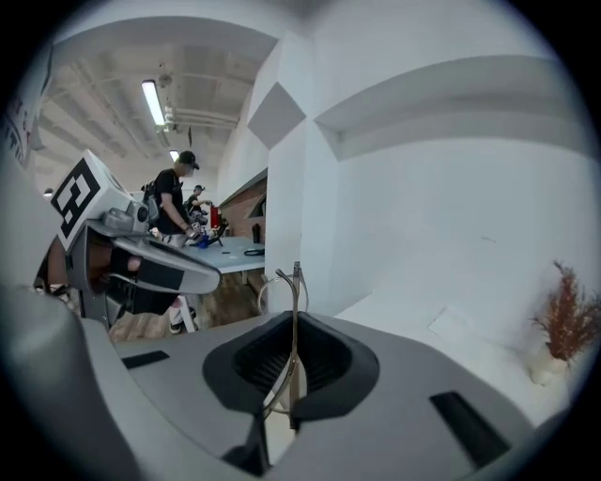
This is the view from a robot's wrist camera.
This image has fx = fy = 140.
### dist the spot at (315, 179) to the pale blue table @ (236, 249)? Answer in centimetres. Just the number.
96.1

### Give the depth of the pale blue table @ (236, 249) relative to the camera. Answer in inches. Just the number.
47.5

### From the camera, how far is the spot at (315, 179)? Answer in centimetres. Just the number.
55.8

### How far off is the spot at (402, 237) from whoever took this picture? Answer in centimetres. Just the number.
41.8

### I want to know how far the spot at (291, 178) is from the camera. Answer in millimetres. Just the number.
611

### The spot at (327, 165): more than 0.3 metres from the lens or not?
yes

